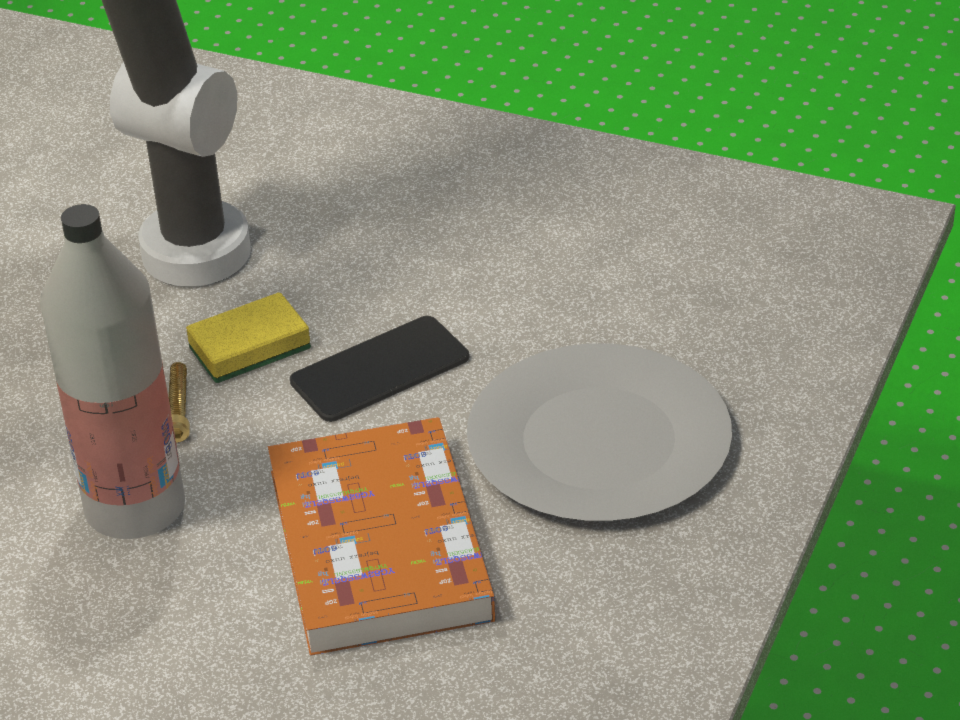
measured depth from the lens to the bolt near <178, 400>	7 ft
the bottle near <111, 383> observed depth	6 ft
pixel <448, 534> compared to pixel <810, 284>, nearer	Pixel <448, 534>
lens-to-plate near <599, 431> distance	7 ft
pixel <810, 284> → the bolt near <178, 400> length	2 ft
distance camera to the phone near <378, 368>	7 ft
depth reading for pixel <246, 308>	7 ft
